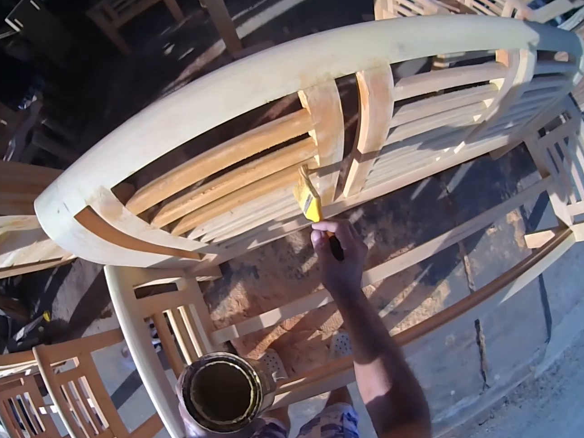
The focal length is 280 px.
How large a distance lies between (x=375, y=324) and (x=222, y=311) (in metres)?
0.981

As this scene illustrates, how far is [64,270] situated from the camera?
146.9cm

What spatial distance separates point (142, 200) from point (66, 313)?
1733 millimetres

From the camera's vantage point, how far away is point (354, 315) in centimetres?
39.7

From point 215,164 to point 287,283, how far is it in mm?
950

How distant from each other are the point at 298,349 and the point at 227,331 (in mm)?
493

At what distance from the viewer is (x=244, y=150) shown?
1.295 ft

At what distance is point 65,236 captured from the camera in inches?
14.64

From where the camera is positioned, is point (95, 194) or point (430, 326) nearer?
point (95, 194)

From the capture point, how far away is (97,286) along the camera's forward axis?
54.44 inches

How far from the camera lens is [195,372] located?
29.6 cm

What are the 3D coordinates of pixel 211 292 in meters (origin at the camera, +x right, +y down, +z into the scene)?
(-0.380, 0.341, 1.242)

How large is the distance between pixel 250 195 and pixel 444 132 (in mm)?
528

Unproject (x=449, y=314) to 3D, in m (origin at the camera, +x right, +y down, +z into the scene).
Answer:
(0.544, 0.304, 0.795)

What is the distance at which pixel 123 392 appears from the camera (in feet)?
3.812

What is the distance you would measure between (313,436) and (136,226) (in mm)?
691

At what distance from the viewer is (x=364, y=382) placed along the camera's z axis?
0.367 m

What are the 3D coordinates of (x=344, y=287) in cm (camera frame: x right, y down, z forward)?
(8.0, 10.1, 40.5)

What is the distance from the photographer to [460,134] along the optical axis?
0.683 metres
